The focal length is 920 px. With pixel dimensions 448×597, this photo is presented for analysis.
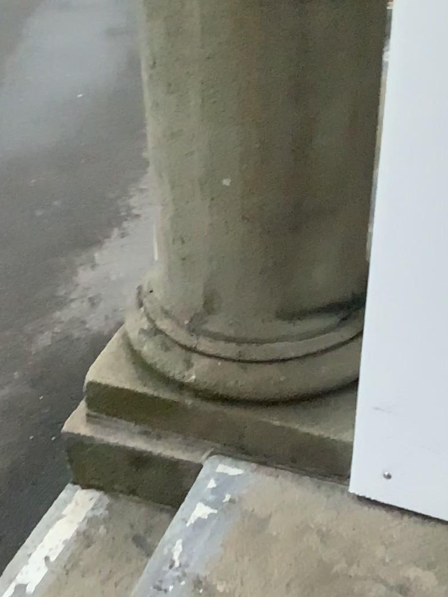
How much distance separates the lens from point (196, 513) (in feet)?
5.51

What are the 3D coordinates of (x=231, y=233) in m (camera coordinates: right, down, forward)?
(0.01, -0.11, 1.62)

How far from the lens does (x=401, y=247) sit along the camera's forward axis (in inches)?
54.7

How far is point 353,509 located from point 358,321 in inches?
13.5

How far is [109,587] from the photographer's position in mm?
1736

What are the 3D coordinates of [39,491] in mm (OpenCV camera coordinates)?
(-412, 431, 2020)

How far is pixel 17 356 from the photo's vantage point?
251cm

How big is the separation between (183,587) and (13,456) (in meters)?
0.75

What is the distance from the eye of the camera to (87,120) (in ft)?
13.0

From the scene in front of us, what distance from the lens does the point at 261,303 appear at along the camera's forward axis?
170 cm

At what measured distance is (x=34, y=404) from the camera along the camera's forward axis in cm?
232

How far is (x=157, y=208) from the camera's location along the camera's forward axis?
169cm

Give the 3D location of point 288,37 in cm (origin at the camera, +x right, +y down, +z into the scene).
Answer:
(10, -39, 143)

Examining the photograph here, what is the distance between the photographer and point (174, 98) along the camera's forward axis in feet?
5.00
